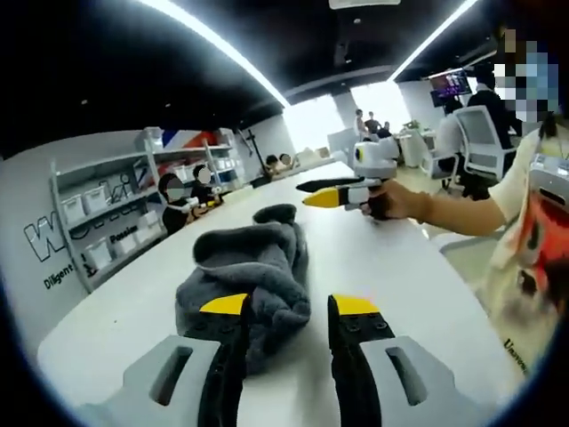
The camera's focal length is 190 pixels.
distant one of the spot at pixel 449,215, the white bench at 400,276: spot at pixel 449,215
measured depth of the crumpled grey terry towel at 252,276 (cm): 17
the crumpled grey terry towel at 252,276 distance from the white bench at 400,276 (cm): 16
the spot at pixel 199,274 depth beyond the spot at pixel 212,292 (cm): 4
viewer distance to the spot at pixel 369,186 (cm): 28
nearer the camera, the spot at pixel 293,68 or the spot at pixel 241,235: spot at pixel 241,235
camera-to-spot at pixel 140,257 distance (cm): 79
